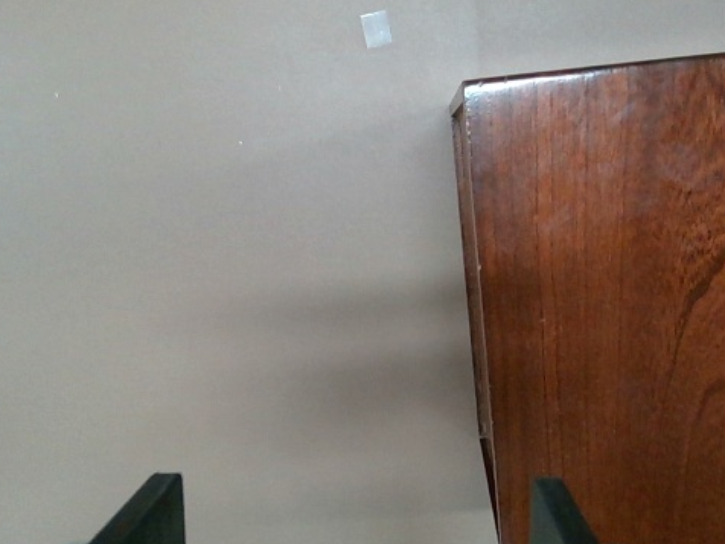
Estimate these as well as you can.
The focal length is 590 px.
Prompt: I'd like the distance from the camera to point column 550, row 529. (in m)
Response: 0.127

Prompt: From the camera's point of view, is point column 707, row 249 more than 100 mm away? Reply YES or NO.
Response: YES

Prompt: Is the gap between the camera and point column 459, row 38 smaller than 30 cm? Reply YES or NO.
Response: NO

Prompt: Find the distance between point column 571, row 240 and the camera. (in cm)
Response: 35.4

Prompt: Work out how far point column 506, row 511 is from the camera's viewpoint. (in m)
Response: 0.395

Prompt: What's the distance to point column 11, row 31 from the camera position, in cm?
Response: 57.2

